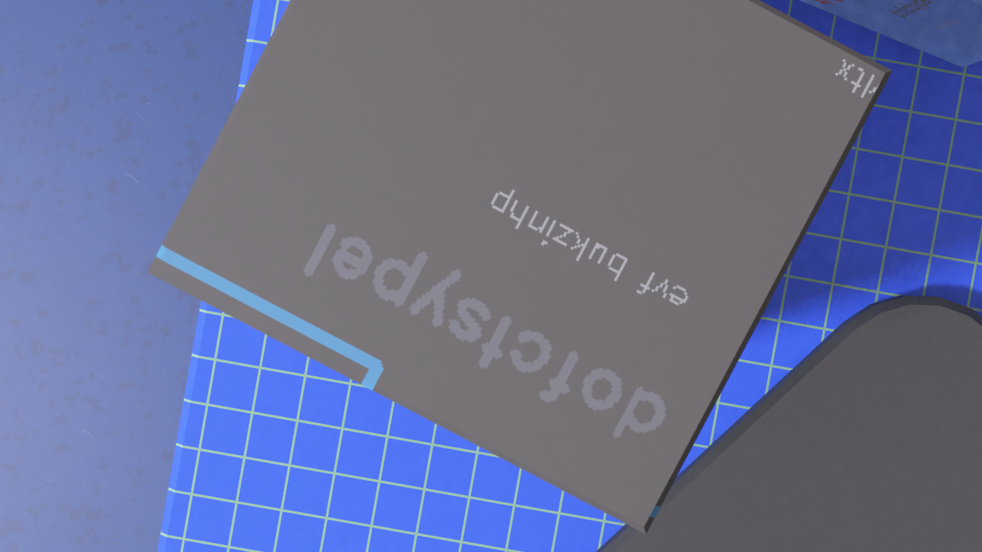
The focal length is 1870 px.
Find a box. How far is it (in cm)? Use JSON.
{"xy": [526, 212], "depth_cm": 23.5}
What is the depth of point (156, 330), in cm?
138.2
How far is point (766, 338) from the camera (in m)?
0.46
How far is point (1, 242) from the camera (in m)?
1.38
